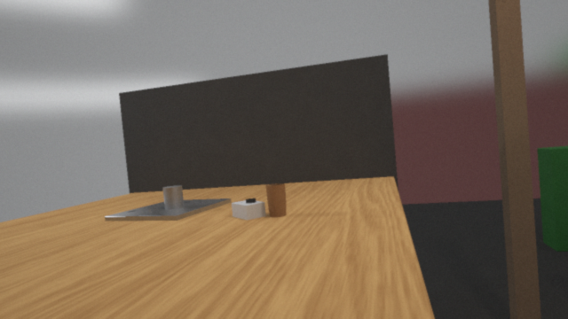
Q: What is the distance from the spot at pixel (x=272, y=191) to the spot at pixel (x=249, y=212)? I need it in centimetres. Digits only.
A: 5.8
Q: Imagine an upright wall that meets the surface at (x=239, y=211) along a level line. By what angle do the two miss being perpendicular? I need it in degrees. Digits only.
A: 90
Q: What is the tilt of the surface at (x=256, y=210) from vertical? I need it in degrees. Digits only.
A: 0
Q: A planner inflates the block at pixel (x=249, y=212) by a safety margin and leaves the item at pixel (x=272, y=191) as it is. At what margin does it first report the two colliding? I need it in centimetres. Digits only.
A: 0.7
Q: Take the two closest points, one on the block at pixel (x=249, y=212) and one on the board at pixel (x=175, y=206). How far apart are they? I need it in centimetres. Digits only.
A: 10.9
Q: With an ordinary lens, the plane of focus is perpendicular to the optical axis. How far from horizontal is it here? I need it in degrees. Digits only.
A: 88
